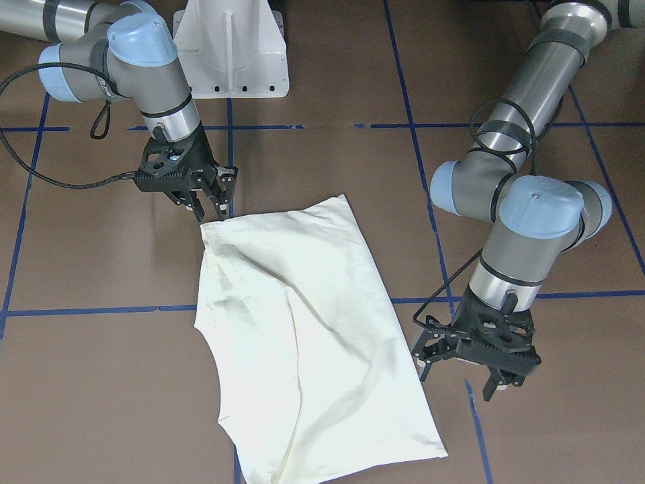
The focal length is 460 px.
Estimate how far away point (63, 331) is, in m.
0.80
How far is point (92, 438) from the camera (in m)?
0.73
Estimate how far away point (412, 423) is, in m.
0.74
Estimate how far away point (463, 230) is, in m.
0.92
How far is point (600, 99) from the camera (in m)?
1.07
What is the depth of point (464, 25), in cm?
116.3
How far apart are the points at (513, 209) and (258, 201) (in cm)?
50.1
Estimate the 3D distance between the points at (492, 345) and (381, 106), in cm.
66.9
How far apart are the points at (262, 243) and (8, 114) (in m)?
0.61
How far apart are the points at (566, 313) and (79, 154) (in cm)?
99.0
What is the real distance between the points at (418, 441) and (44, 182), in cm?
82.6
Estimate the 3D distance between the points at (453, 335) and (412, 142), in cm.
51.8
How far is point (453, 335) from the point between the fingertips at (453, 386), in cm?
10.3
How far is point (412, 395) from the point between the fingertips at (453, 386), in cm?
10.3
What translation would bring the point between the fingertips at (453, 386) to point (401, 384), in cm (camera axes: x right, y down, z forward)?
-4.9, 2.5, 9.3
